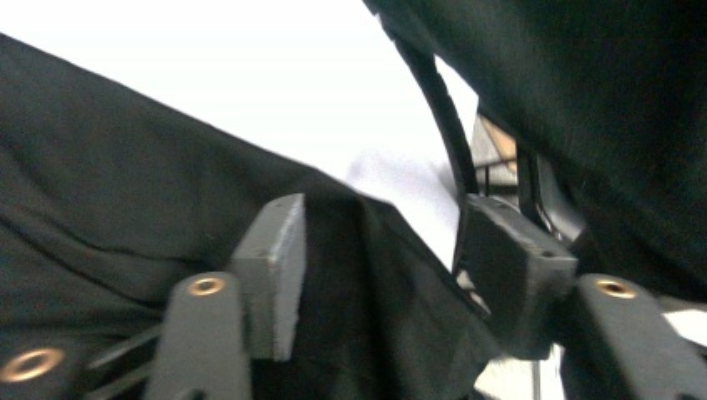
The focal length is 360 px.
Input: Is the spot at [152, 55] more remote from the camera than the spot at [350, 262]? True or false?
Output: True.
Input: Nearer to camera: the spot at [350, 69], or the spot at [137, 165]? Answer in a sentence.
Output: Of the two, the spot at [350, 69] and the spot at [137, 165], the one nearest the camera is the spot at [137, 165].
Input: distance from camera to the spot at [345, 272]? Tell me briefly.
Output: The scene depth at the spot at [345, 272] is 11.1 cm.
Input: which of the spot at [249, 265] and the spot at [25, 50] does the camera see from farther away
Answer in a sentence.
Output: Between the spot at [249, 265] and the spot at [25, 50], the one lying at greater depth is the spot at [25, 50].
